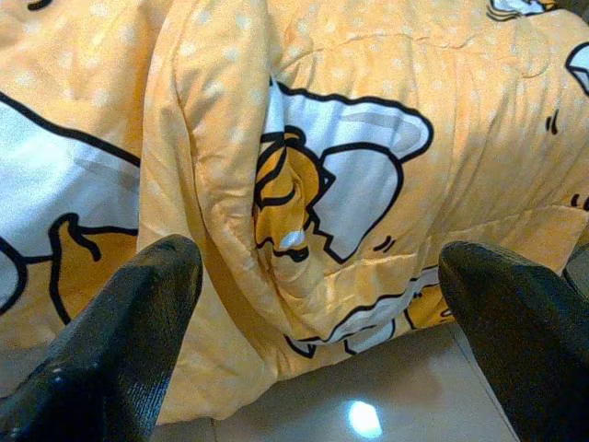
(1) The surface at 39,47 — depth (centimetres)?
Solution: The surface at 39,47 sits about 23.6 centimetres away.
(2) What's the distance from my viewpoint to the surface at 303,115 (centimetres)?
Solution: Roughly 29.7 centimetres from the viewpoint.
(3) Which object, the surface at 566,138 or the surface at 225,169, has more distance to the camera?
Solution: The surface at 566,138 is further away.
(4) Depth reading at the surface at 219,84 (centimetres)?
Solution: Estimated at 23.1 centimetres.
